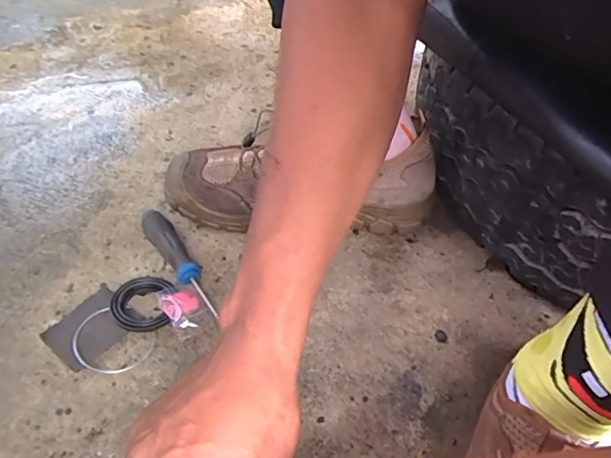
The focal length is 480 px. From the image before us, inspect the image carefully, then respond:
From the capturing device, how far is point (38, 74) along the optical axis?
2.358 feet

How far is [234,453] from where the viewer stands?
0.789 ft

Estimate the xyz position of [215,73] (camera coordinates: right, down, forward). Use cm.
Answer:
(-13.9, -24.0, 74.2)

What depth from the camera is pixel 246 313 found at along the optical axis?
0.287 m

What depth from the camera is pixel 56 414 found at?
373 millimetres

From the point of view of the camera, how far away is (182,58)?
0.772m

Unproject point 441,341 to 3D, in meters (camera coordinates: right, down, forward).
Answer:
(0.121, 0.101, 0.430)

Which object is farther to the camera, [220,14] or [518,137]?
[220,14]

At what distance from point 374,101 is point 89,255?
1.100 feet

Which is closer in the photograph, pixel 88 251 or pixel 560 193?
pixel 560 193

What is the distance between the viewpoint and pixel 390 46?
30.5 cm

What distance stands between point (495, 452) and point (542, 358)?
6.3 centimetres

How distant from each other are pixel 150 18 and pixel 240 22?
16.3cm

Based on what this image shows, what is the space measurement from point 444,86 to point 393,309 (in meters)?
0.223

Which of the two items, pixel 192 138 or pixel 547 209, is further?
pixel 192 138

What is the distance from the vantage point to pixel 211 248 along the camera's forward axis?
0.497 m

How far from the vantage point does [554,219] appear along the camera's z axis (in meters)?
0.385

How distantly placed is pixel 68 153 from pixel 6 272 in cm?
18.9

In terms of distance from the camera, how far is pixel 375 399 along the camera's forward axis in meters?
0.391

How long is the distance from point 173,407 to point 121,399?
0.152m

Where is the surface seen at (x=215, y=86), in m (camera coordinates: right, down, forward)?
(-0.134, -0.212, 0.714)

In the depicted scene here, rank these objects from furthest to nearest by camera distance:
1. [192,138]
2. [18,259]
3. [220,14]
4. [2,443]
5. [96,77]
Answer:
1. [220,14]
2. [96,77]
3. [192,138]
4. [18,259]
5. [2,443]

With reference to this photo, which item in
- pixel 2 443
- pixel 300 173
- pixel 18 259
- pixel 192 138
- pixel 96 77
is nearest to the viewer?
pixel 300 173
